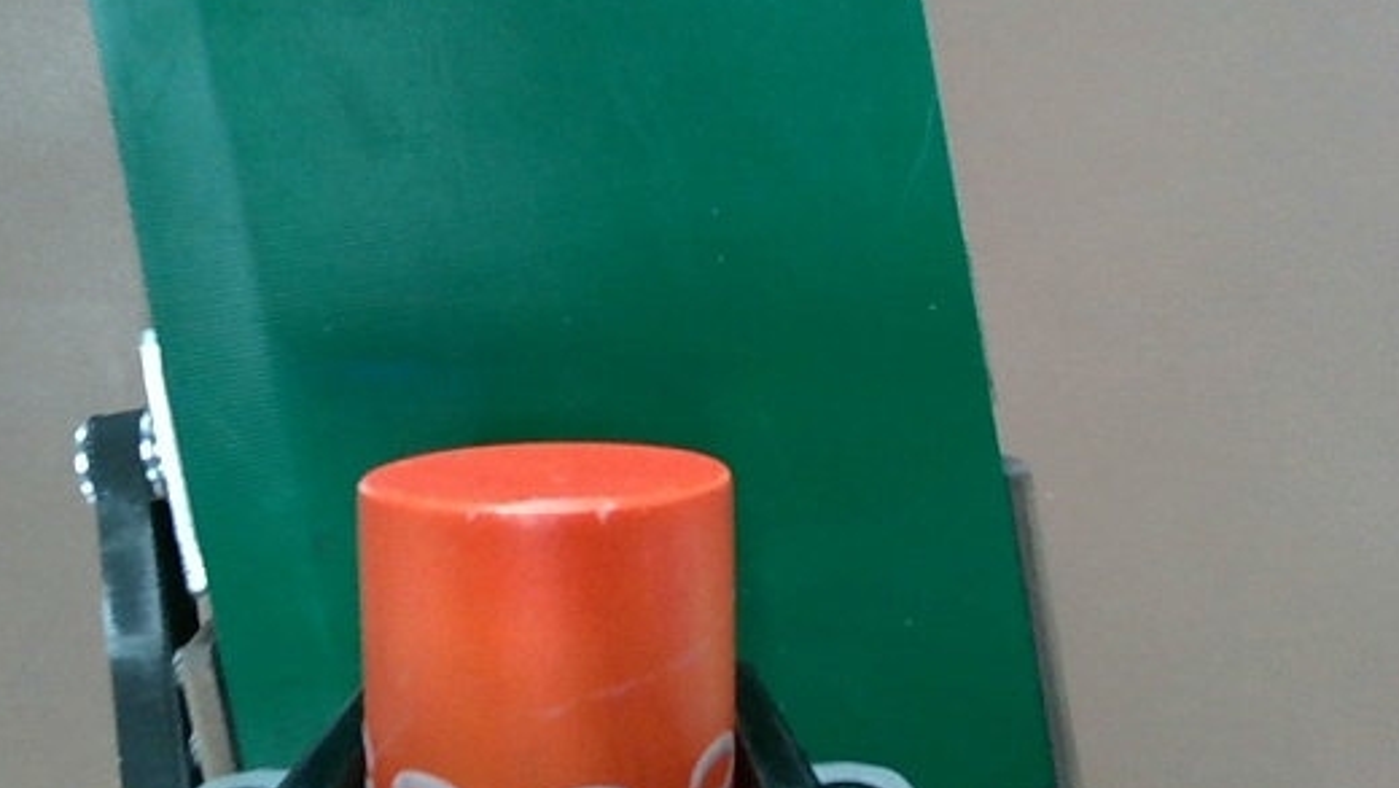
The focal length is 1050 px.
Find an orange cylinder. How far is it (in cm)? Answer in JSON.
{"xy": [542, 603], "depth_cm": 10.4}
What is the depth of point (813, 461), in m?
0.195
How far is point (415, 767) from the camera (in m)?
0.109
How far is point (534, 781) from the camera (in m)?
0.104
